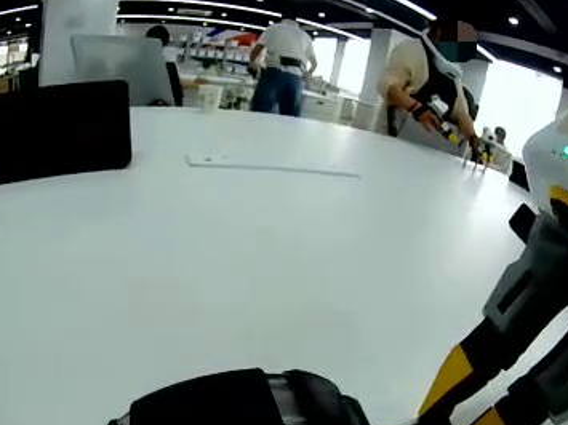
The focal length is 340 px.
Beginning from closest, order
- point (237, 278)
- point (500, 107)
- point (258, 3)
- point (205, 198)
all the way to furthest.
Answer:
point (237, 278) < point (205, 198) < point (500, 107) < point (258, 3)

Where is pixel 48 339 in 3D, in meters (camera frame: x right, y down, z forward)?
(-0.144, 0.072, 0.159)

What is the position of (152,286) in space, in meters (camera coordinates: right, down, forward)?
(-0.096, 0.052, 0.229)

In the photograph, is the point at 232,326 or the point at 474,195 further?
the point at 474,195

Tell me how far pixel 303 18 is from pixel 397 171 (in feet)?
20.881

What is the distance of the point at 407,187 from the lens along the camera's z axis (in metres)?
0.643

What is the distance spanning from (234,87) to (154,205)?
10.308 ft

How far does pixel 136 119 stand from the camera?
780mm

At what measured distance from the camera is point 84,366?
0.494 feet

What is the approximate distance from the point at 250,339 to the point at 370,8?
5.974 meters

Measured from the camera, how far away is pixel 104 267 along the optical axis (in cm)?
23.6

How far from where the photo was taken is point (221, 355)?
0.186 metres

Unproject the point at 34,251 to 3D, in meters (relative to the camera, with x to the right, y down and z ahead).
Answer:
(-0.213, 0.024, 0.233)

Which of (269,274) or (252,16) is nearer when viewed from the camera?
(269,274)

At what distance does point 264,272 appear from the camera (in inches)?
10.86

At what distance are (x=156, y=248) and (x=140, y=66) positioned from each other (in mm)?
1085

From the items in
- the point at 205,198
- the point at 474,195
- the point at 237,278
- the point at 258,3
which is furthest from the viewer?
the point at 258,3

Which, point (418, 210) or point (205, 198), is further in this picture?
point (418, 210)

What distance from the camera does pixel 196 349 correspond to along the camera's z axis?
0.186 m

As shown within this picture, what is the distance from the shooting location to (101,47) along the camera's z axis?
924 millimetres

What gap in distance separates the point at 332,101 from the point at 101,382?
4.055 metres

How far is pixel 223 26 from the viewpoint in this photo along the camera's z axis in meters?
5.714

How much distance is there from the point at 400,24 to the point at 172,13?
13.269 ft
